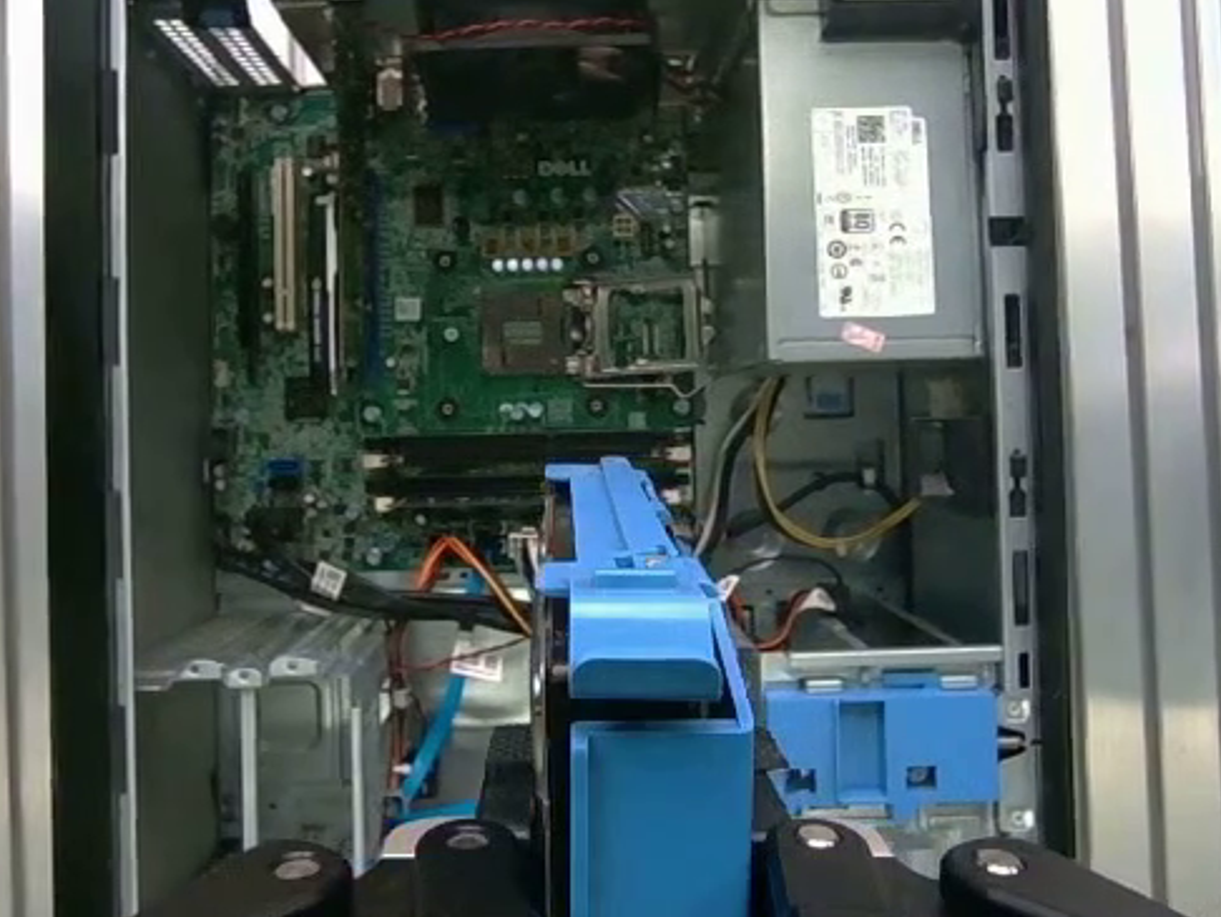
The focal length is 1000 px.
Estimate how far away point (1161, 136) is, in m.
0.529
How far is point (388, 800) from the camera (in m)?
0.431
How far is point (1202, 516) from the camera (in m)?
0.524
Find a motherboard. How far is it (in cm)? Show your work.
Pixel: (455, 312)
Edges: (214, 329), (707, 329)
Apparent span = 707 - 214 = 493 px
Physical span: about 24.8 cm
Distance from the camera = focal length * physical span / apparent span = 1000 * 24.8 / 493 = 50.3 cm
